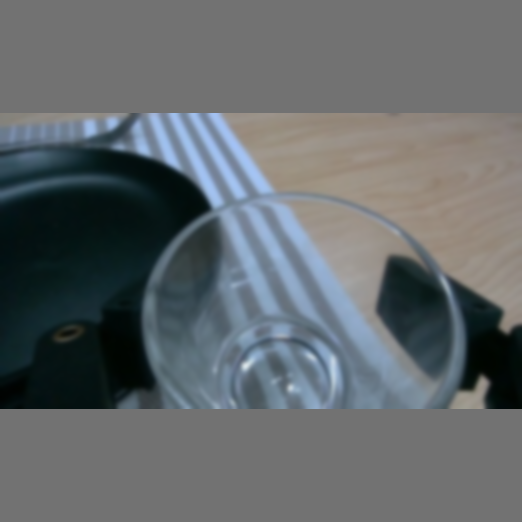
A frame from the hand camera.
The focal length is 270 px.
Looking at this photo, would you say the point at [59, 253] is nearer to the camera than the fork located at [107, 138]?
Yes
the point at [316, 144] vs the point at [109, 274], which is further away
The point at [316, 144]
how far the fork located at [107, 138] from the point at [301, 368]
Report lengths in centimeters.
28.2 cm
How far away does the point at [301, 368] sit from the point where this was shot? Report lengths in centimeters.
12.8 cm
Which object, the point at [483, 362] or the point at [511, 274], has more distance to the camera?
The point at [511, 274]
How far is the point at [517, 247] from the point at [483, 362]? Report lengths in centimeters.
23.3 cm
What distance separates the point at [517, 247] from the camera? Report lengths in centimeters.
23.0 cm
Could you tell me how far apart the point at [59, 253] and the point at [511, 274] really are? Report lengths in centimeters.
33.3 cm
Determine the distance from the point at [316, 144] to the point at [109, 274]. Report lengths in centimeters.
25.0 cm
